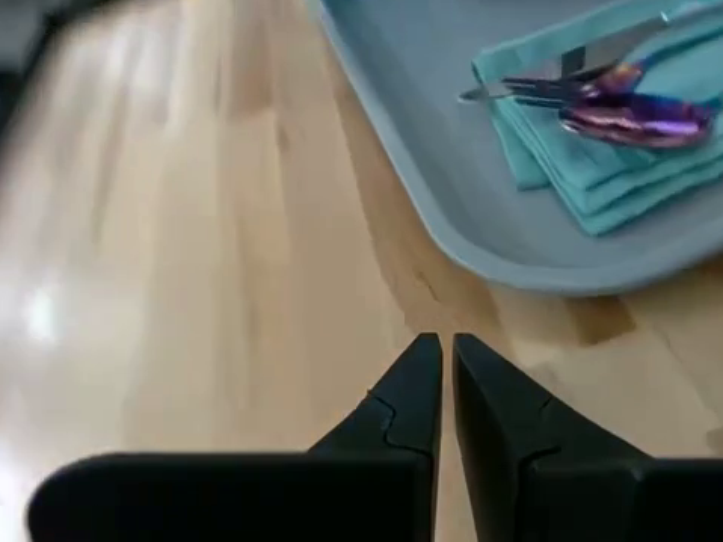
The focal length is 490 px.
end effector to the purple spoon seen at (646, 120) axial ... 4.7 inches.
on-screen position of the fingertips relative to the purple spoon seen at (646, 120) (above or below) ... Below.
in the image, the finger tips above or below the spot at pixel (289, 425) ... Above.
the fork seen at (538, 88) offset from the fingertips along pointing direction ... 6.4 inches.
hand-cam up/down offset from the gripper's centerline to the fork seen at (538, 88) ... 2.4 inches up.
